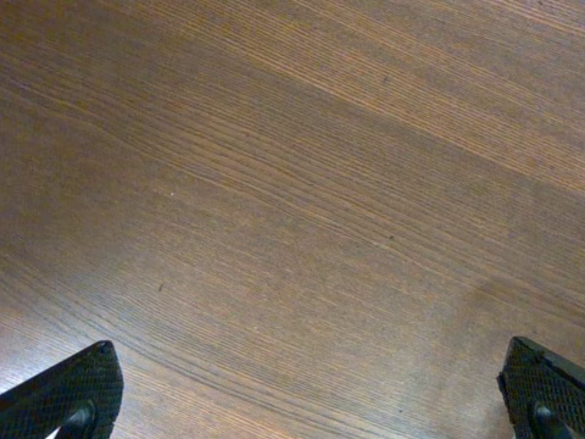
- Give me the range from the camera to point [61, 383].
(A) 263mm
(B) 142mm
(C) 76mm
- C
- i need the depth for point [78, 156]
(A) 186mm
(B) 353mm
- B
- What is the distance between the camera and point [83, 289]?
(A) 184mm
(B) 354mm
- B
- For this image, determine the depth of point [106, 116].
(A) 756mm
(B) 351mm
- B
